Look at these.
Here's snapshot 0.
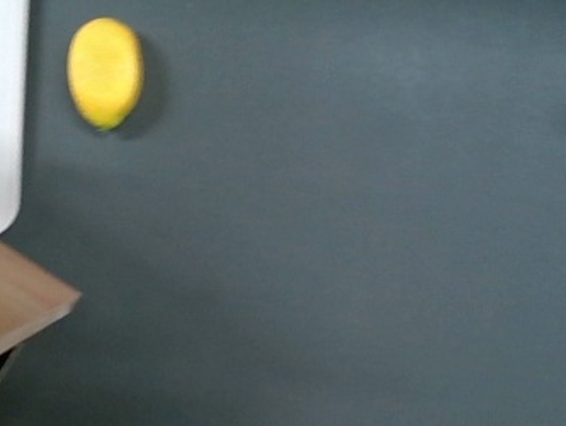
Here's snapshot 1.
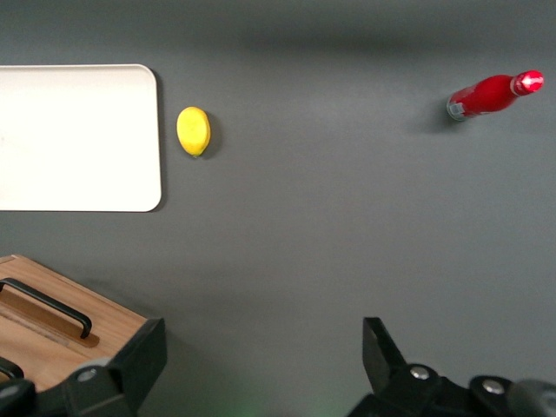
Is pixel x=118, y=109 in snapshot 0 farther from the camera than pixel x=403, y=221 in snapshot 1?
No
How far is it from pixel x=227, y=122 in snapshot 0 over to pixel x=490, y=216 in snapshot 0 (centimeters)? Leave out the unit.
24.3
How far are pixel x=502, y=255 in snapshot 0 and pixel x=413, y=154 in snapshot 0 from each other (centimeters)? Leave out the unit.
12.0
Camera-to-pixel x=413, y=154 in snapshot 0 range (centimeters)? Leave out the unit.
57.5
